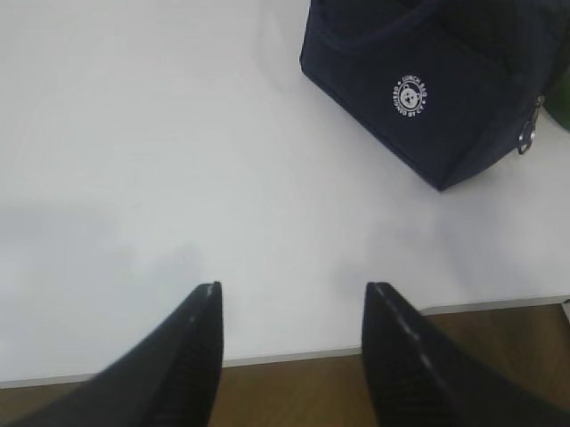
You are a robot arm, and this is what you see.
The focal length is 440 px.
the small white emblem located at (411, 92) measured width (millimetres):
29
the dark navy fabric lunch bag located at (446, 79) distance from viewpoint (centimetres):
31
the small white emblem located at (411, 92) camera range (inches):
13
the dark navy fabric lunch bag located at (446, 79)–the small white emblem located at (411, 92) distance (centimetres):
3
